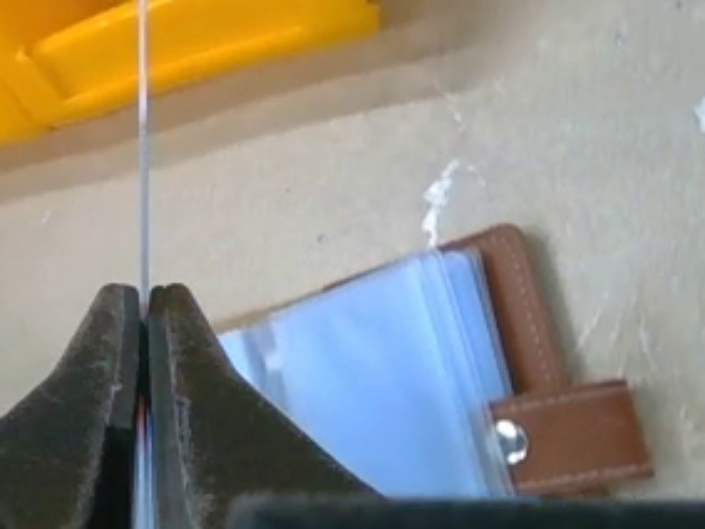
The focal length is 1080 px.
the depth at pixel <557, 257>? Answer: 26.9 cm
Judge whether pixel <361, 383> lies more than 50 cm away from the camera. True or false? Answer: false
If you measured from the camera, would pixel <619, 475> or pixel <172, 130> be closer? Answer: pixel <619, 475>
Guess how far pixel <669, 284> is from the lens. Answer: 25.5 cm
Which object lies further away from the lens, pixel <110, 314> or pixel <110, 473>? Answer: pixel <110, 314>
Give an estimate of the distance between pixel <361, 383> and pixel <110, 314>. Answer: 15.5 cm
